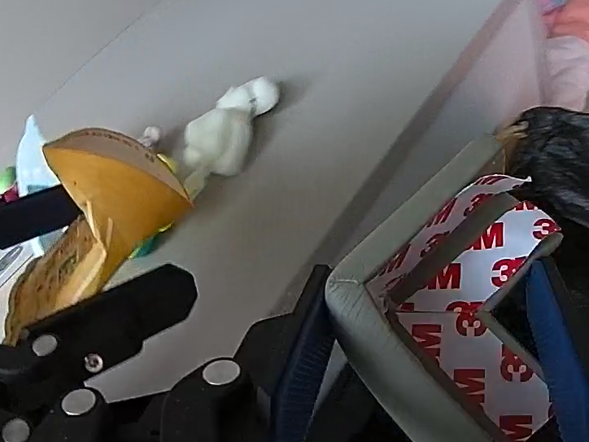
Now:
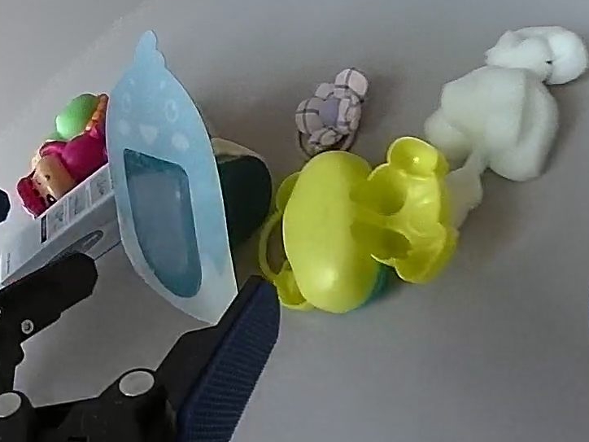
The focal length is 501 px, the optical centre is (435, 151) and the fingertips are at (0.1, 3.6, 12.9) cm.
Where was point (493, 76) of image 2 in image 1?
[212, 114]
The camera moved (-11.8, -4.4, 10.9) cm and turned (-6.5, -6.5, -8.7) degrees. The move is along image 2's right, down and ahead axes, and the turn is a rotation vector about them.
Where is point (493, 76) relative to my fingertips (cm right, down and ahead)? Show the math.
Same point in image 1: (212, 114)
Lens distortion: too large to triangulate
Depth by eye ~ 18.1 cm
Right of the camera = (x - centre x) * depth / focal length = (493 - 435) * 18.1 / 501 = 2.1 cm
Down from the camera = (y - centre y) * depth / focal length = (76 - 151) * 18.1 / 501 = -2.7 cm
From the fingertips = (right, down, depth) - fingertips = (2.1, -2.7, 18.1) - (0.1, 3.6, 12.9) = (2.0, -6.3, 5.2) cm
Is that point where the fingertips would close? no
